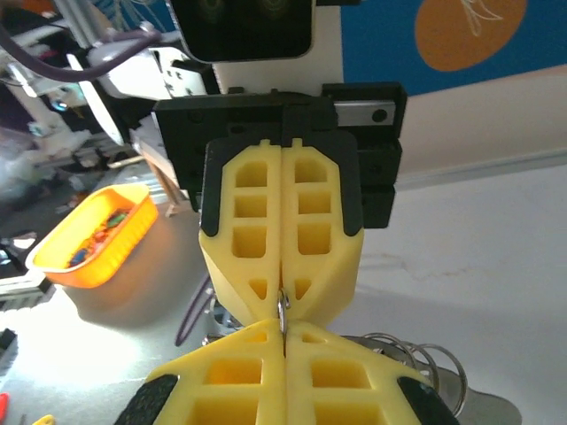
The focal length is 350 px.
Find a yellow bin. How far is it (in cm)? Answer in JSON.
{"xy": [50, 257], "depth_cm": 66.3}
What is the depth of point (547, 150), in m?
0.67
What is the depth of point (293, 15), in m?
0.11
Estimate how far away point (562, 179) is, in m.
0.56
